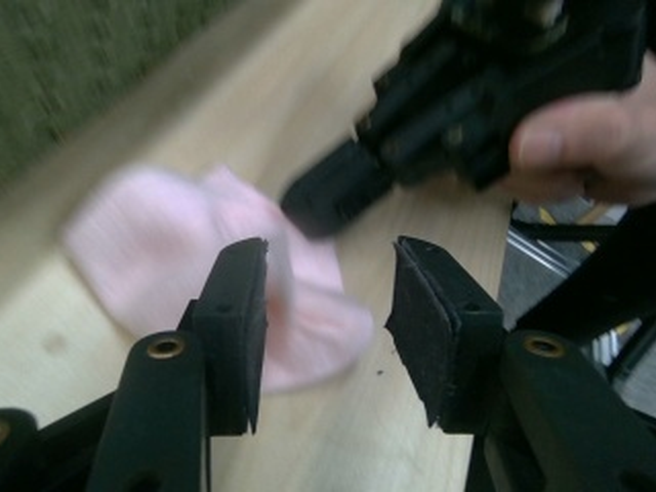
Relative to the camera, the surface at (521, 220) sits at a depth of 1389mm.
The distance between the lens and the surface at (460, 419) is 80mm.
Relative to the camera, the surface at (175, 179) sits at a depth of 156mm.
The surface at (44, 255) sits 141mm from the camera.
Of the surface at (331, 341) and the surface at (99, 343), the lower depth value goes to the surface at (99, 343).
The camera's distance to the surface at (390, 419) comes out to 171mm.
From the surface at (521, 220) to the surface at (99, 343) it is 1415mm.
